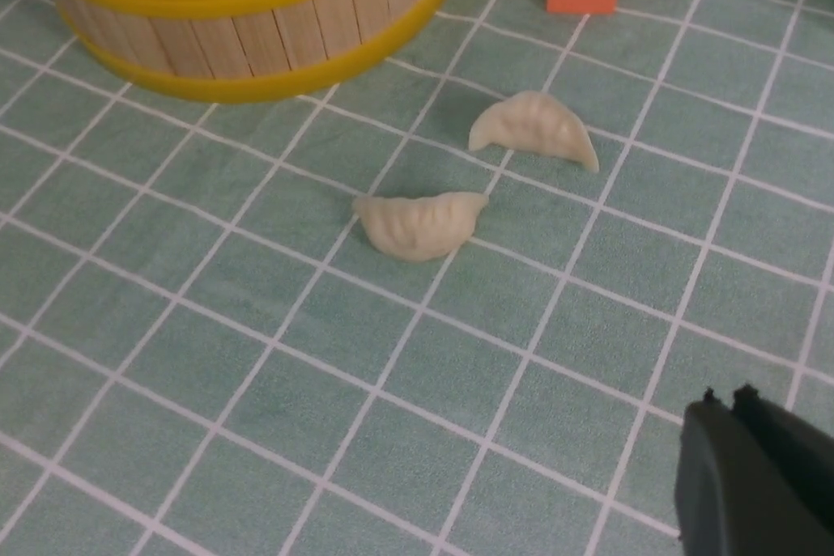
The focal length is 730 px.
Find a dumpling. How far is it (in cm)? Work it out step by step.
Pixel: (526, 124)
Opposite edges: (479, 117), (588, 135)
Span in pixels = sqrt((588 - 479)^2 + (135 - 117)^2) = 110 px
True span: about 4.9 cm
Depth = focal length * true span / span in pixels = 730 * 4.9 / 110 = 32.5 cm
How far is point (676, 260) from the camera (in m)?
0.313
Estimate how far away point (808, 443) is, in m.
0.094
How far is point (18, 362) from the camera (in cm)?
30.5
